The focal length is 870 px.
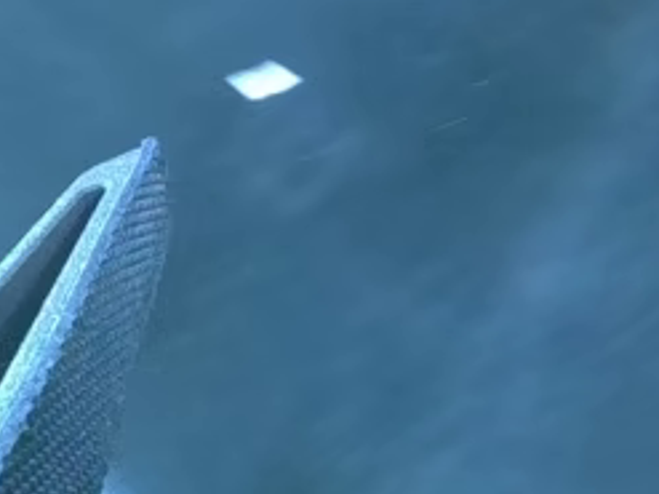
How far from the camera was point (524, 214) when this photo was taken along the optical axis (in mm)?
342

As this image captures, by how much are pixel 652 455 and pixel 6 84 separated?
337 millimetres

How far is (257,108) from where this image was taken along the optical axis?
385mm

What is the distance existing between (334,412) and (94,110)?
0.589 ft

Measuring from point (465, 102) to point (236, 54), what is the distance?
108mm

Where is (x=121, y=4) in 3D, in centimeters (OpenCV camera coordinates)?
(-9.6, -11.4, 41.3)

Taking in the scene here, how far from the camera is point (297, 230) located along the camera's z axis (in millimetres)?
375

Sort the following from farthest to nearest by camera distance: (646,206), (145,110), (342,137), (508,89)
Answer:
(145,110), (342,137), (508,89), (646,206)

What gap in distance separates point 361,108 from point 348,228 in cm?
5.2

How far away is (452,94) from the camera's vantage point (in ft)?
1.17

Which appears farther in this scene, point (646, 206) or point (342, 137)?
point (342, 137)

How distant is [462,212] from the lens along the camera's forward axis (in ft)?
1.15

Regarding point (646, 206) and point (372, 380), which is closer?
point (646, 206)

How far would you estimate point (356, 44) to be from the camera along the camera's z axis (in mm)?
372

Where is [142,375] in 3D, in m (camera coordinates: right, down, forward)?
(-0.081, 0.056, 0.396)

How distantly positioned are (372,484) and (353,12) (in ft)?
0.65

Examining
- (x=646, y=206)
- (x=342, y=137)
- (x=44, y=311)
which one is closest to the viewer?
(x=44, y=311)

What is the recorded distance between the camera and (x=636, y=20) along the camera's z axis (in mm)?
331

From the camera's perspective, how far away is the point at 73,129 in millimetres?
417

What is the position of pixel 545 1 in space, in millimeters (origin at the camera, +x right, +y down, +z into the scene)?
(89, -100, 345)

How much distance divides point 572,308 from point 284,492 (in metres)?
0.14

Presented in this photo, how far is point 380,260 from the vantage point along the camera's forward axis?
361 millimetres
